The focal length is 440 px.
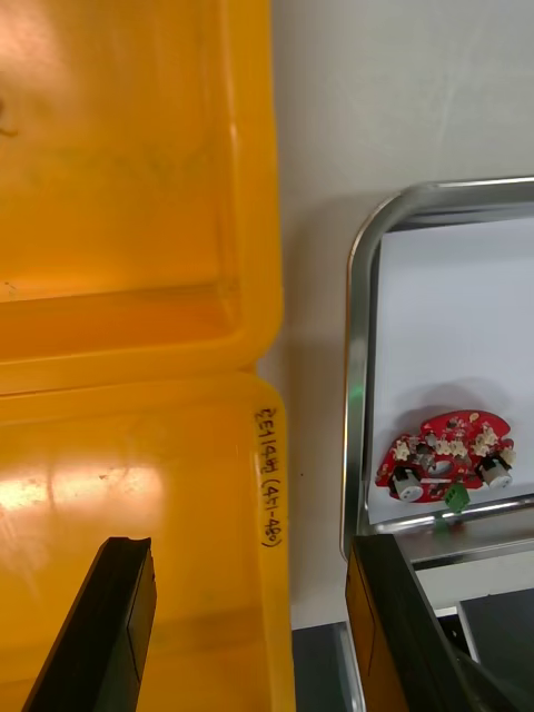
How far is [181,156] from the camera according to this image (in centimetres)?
20.7

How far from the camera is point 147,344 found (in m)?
0.177

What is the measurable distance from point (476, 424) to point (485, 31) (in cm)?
21.4

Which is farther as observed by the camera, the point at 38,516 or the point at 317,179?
the point at 38,516

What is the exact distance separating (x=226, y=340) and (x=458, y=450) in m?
0.188

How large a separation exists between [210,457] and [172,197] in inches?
6.24

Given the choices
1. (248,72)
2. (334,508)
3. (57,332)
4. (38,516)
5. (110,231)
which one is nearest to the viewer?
(248,72)

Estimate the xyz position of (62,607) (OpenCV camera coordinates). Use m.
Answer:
(-0.142, 0.193, 0.317)

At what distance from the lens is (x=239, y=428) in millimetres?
271

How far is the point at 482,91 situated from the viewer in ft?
0.700

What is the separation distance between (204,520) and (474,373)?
0.204m

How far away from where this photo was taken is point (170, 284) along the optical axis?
0.230m

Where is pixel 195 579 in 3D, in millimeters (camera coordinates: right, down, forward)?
(-45, 173, 322)

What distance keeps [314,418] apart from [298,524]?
0.299 feet

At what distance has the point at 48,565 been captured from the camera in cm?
29.8

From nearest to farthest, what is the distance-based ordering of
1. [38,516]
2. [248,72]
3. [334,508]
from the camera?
[248,72] < [38,516] < [334,508]

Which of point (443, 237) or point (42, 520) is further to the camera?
point (42, 520)

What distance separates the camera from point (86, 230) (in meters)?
0.215

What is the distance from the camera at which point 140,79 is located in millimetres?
192

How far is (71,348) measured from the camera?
0.579ft

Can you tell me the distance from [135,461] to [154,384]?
0.368 feet

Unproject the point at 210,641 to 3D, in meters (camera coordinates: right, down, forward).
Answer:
(-0.037, 0.242, 0.354)
